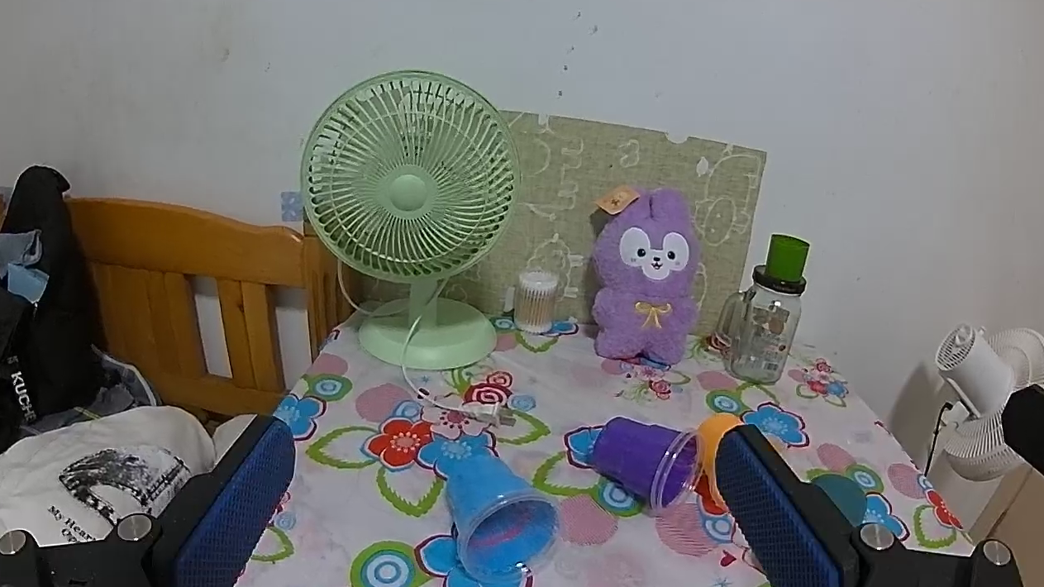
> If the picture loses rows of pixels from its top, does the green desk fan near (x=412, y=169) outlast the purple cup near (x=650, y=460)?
no
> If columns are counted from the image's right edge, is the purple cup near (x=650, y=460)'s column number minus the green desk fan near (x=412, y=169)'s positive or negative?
negative
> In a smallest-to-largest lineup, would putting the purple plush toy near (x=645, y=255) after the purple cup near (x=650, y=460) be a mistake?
no
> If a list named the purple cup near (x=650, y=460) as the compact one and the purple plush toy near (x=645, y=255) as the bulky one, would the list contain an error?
no
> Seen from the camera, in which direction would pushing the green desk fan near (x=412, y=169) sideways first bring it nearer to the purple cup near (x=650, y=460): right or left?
right
